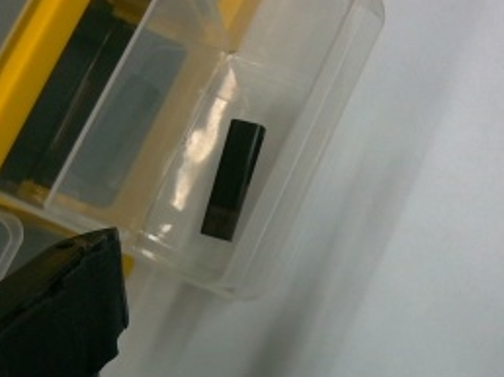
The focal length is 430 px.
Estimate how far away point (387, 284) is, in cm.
23.1
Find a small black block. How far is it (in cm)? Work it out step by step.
Pixel: (235, 176)
Edge pixels: (216, 236), (249, 121)
Span in pixels = sqrt((249 - 216)^2 + (236 - 121)^2) = 120 px
Physical span ≈ 6.0 cm
Distance from the camera = focal length * physical span / span in pixels = 430 * 6.0 / 120 = 21.5 cm
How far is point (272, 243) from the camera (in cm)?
23.8
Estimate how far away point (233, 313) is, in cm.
23.3
